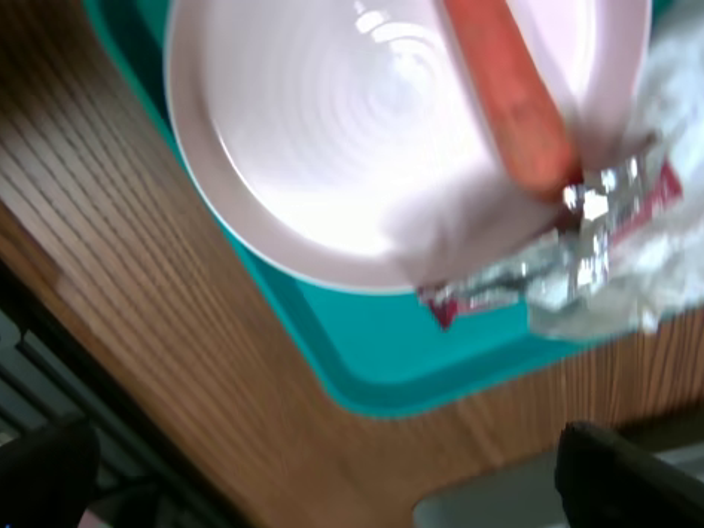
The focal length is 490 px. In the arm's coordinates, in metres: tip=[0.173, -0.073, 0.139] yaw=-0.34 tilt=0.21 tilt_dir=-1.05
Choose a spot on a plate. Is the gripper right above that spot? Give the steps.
Plate: at (332, 133)
Where the gripper would land: (276, 166)
Offset right in the picture ≈ 0.025 m
Offset up in the picture ≈ 0.013 m
Picture right, in the arm's axes = (cos(yaw), sin(yaw)) = (cos(-0.34), sin(-0.34)) = (0.943, -0.333)
Picture up, in the arm's axes = (-sin(yaw), cos(yaw)) = (0.333, 0.943)
Move = offset right × picture right + offset up × picture up = 0.025 × (0.943, -0.333) + 0.013 × (0.333, 0.943) = (0.028, 0.004) m
New position = tip + move = (0.173, -0.073) + (0.028, 0.004) = (0.201, -0.069) m
Distance to move = √(0.028² + 0.004²) = 0.028 m
Lined up (within 0.02 m)? 0.028 ≥ 0.02, so no
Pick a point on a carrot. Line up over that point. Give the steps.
Carrot: at (538, 149)
Where the gripper would land: (276, 166)
Offset right in the picture ≈ 0.102 m
Offset up in the picture ≈ 0.014 m
Picture right, in the arm's axes = (cos(yaw), sin(yaw)) = (cos(-0.34), sin(-0.34)) = (0.943, -0.333)
Picture up, in the arm's axes = (-sin(yaw), cos(yaw)) = (0.333, 0.943)
Move = offset right × picture right + offset up × picture up = 0.102 × (0.943, -0.333) + 0.014 × (0.333, 0.943) = (0.101, -0.021) m
New position = tip + move = (0.173, -0.073) + (0.101, -0.021) = (0.274, -0.094) m
Distance to move = √(0.101² + (-0.021)²) = 0.103 m
Lined up to begin with (within 0.02 m)? 0.103 ≥ 0.02, so no
